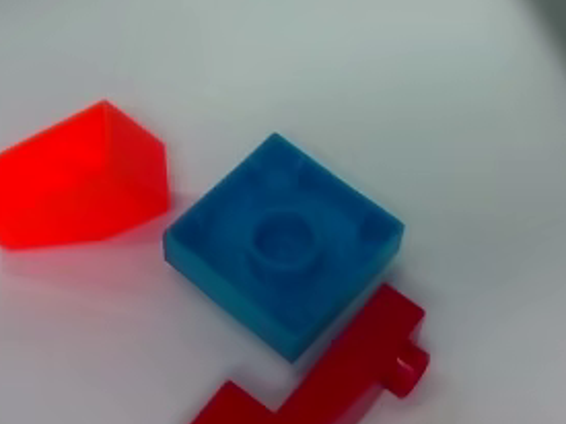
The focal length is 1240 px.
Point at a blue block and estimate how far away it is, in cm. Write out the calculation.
Location: (280, 243)
Endpoints: (216, 185), (353, 300)
Apparent size = √((353 - 216)² + (300 - 185)²) = 179 px
True size ≈ 3.4 cm
Distance = focal length · true size / apparent size = 1240 · 3.4 / 179 = 23.6 cm
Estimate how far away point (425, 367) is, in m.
0.22
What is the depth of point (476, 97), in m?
0.27
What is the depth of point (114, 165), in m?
0.23
